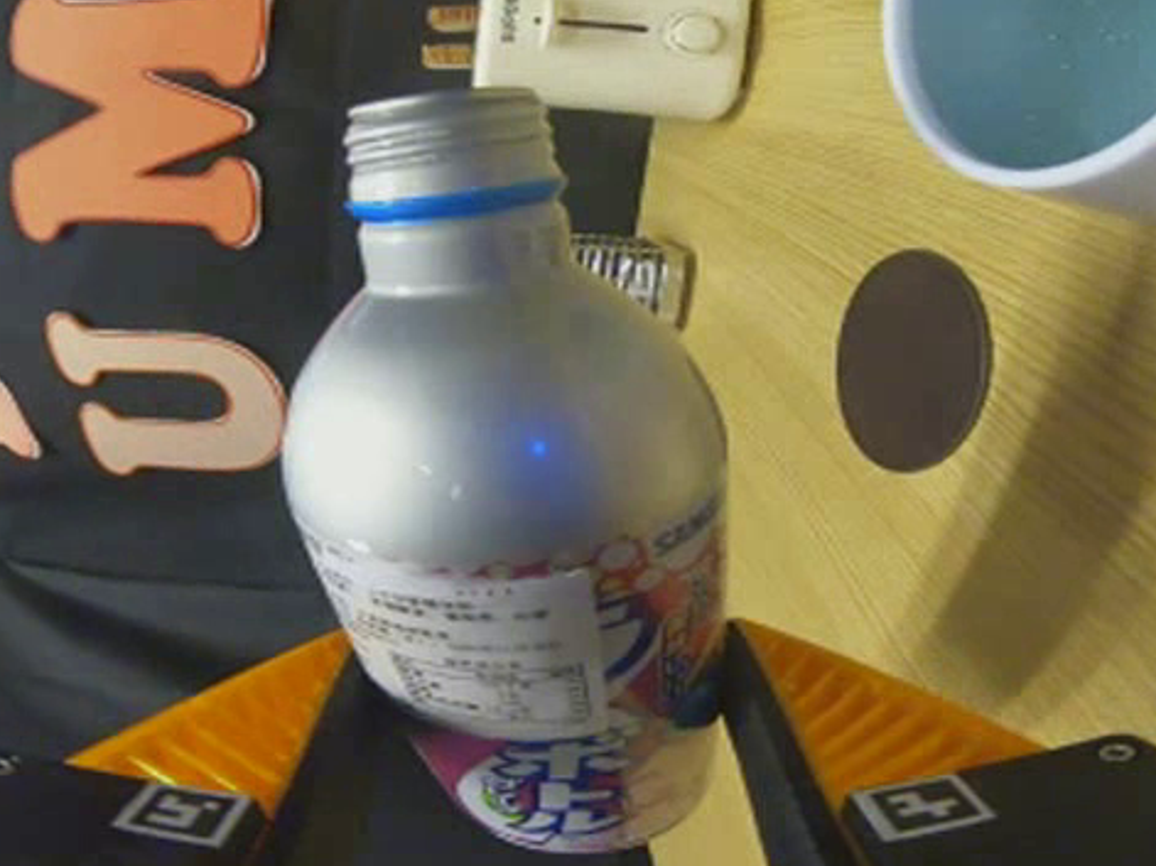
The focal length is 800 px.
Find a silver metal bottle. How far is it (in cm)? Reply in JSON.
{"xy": [499, 423], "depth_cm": 9.6}
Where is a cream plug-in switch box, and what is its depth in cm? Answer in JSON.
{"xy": [624, 33], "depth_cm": 41.0}
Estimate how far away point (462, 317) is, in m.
0.101
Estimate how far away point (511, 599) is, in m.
0.098
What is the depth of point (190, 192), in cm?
82.8
